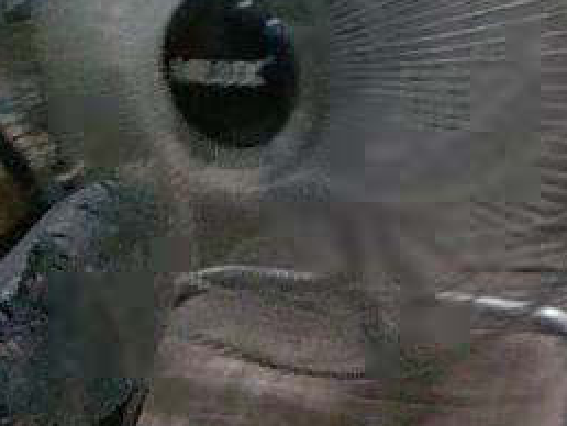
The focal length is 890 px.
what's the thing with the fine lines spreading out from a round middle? It looks like a fan, with the fine lines being its wire guard.
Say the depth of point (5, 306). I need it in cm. 7.4 cm.
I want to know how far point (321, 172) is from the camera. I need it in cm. 49.4 cm.
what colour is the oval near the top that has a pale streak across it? black or very dark
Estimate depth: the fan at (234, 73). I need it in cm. 47.6 cm.
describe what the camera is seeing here A blurry, blocky close-up of what looks like a fan front, with a dark rough-looking object at lower left and a brownish surface with a shiny strip along the bottom.
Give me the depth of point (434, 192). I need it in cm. 48.5 cm.
